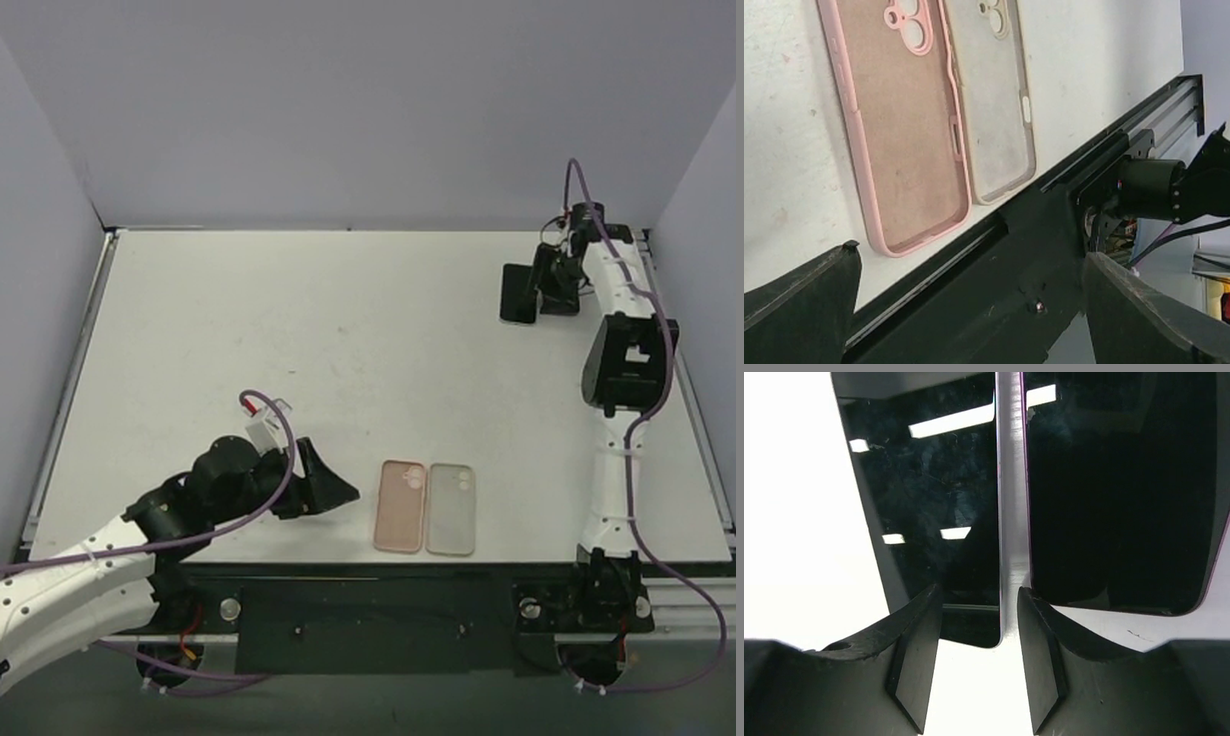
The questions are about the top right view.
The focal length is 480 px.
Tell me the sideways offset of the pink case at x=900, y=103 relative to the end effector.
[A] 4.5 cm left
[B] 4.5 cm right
[A]
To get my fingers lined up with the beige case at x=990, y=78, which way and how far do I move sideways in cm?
0.6 cm right
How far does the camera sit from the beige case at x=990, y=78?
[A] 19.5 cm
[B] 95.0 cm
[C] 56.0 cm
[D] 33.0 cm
[D]
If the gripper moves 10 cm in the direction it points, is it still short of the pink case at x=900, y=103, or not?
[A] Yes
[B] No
[A]
